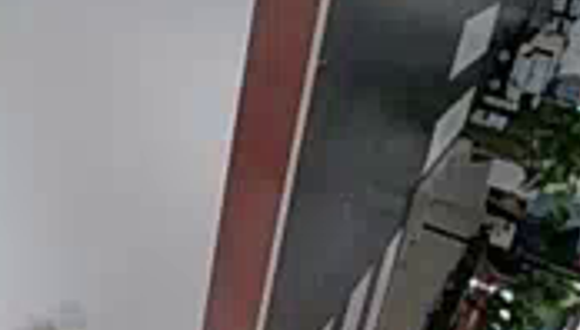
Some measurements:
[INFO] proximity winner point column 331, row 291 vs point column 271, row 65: point column 271, row 65
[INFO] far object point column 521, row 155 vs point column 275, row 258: point column 521, row 155
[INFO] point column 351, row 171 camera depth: 4.31 m
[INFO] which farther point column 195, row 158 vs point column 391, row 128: point column 391, row 128
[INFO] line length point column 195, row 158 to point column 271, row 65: 2.28 m
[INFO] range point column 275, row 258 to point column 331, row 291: 1.39 m
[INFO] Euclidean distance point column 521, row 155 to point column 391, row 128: 4.86 m
